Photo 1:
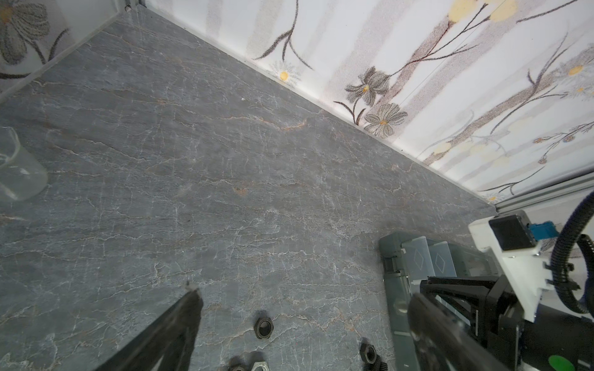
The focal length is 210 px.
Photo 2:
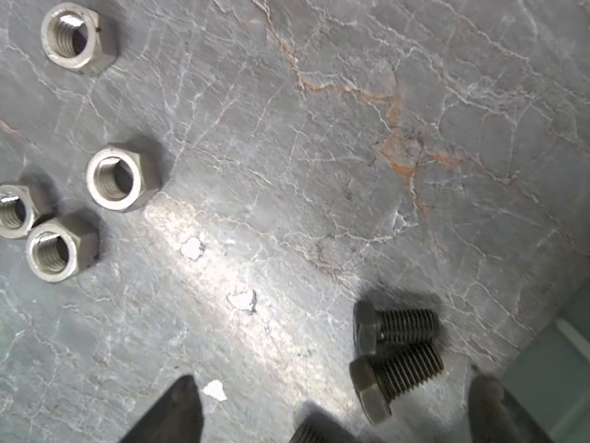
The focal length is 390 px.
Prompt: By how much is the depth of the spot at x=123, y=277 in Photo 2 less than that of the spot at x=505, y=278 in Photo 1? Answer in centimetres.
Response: 5.6

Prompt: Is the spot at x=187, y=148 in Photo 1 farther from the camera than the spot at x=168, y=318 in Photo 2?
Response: Yes

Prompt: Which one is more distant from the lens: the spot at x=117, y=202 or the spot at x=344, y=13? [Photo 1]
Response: spot at x=344, y=13

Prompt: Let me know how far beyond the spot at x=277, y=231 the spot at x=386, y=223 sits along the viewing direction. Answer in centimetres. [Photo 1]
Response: 11.4

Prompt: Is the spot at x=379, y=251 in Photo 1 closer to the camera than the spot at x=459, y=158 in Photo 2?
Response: No

